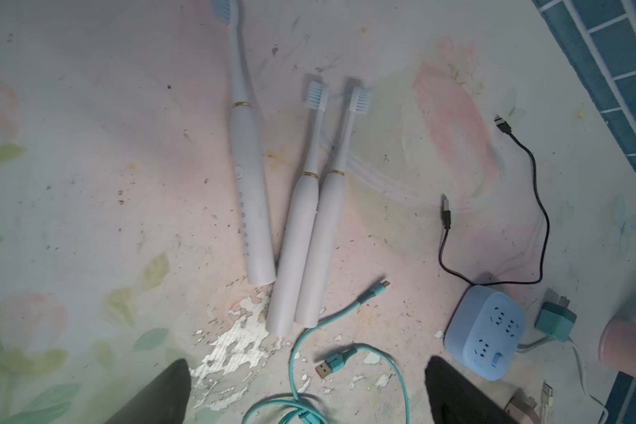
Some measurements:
[request] If the blue socket block @ (486,330) slid sideways at a constant speed, which way, left or right, would get it out of the photo sooner?
[reply] Right.
[request] Suppose the robot wants the blue socket block @ (486,330) to leave its view as fast as possible. Should it rotate the camera left or right?
[reply] Left.
